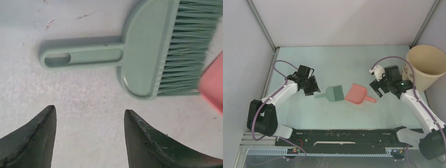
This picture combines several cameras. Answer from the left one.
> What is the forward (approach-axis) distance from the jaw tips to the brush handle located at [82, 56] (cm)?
7.7 cm
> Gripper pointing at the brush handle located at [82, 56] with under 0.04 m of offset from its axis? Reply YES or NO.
YES
